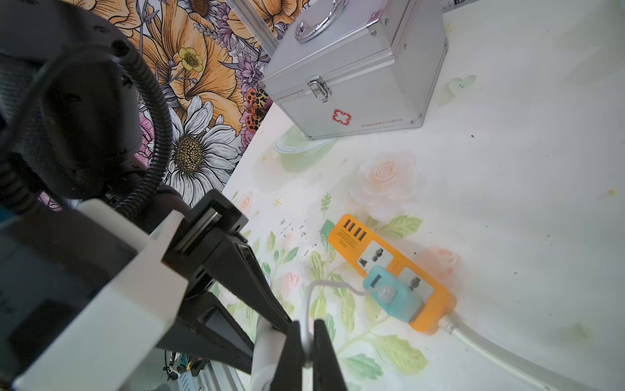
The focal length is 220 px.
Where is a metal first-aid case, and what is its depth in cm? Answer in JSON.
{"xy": [352, 69], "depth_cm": 30.8}
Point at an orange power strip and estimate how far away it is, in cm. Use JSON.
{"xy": [363, 249], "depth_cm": 28.1}
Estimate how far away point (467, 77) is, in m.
0.328
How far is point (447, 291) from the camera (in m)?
0.212
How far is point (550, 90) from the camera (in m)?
0.253
